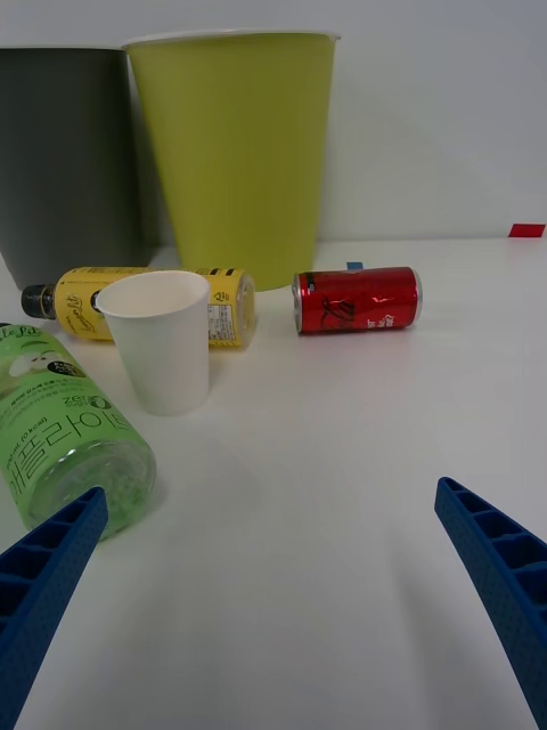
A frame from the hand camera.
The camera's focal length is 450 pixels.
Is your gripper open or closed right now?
Your question is about my gripper, and it is open.
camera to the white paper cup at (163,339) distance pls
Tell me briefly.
About 267 millimeters from the camera.
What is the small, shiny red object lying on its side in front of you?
A soda can
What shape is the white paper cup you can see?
It is a tapered cylinder, wider at the top than at the bottom.
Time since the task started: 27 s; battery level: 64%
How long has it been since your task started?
27 s
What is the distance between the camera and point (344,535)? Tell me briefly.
Somewhere near 223 millimeters.
